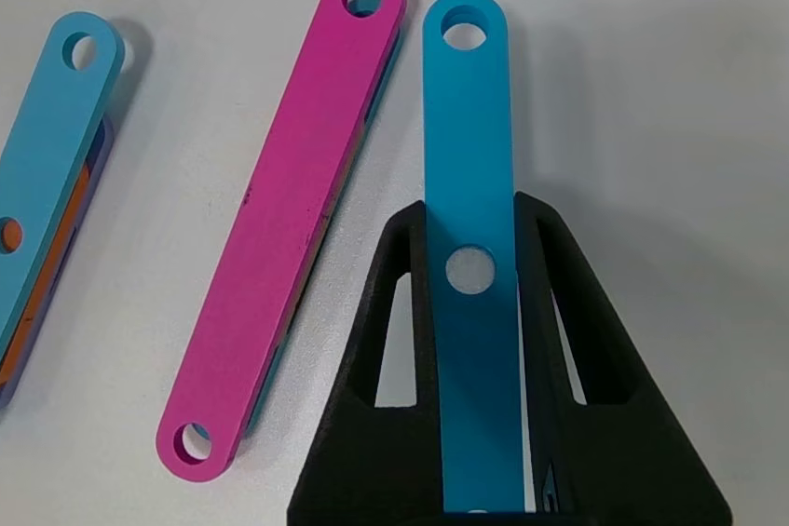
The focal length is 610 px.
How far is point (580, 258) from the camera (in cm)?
11.6
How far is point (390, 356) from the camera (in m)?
0.147
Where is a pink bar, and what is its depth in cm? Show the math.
Pixel: (312, 141)
Edges: (241, 205), (322, 236)
Apparent size = √((322 − 241)² + (236 − 205)²) = 87 px
True size ≈ 2.1 cm
Distance = focal length × true size ÷ apparent size = 610 × 2.1 ÷ 87 = 14.7 cm
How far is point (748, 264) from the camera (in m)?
0.136
